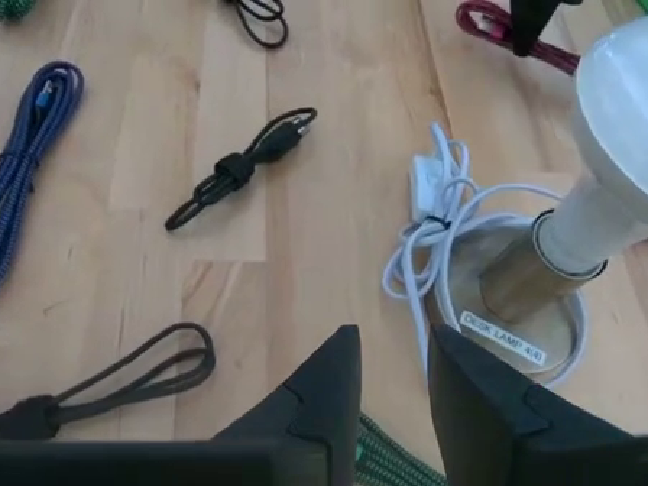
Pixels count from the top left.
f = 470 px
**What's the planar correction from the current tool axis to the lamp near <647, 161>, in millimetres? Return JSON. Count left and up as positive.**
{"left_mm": -75, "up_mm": 36}

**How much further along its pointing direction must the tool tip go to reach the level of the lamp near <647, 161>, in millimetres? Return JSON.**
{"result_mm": 43}

